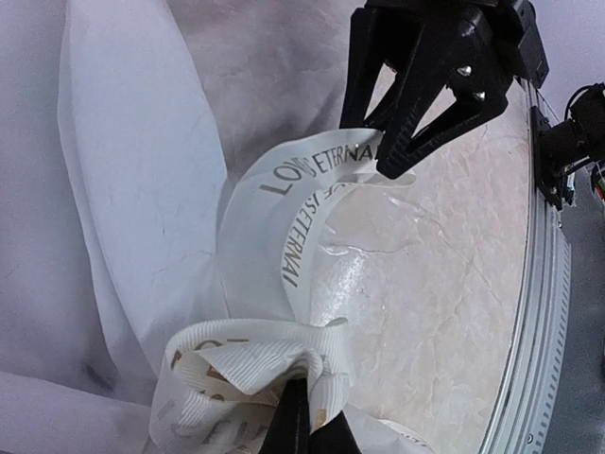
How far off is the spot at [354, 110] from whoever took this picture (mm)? 155
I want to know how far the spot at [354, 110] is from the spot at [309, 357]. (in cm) 11.9
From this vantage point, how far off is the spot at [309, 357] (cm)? 8.2
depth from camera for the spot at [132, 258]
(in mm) 118
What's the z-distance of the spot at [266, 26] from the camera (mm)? 220
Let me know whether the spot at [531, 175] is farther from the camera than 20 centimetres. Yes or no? Yes.
